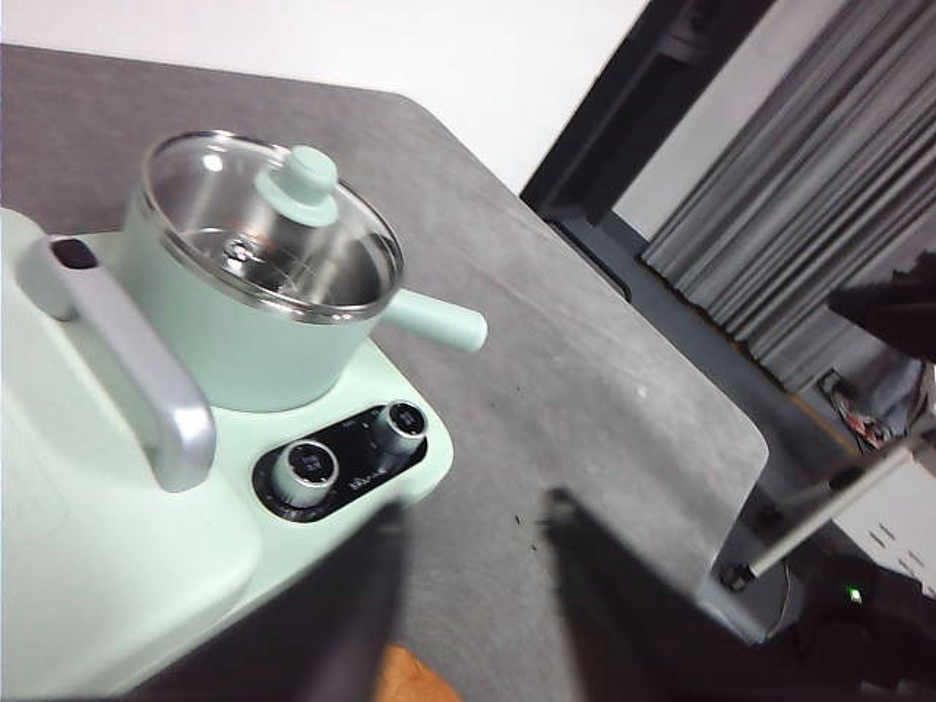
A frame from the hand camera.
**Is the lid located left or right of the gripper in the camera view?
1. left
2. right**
1

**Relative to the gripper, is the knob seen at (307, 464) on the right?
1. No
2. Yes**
1

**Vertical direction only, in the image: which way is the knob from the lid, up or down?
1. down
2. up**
1

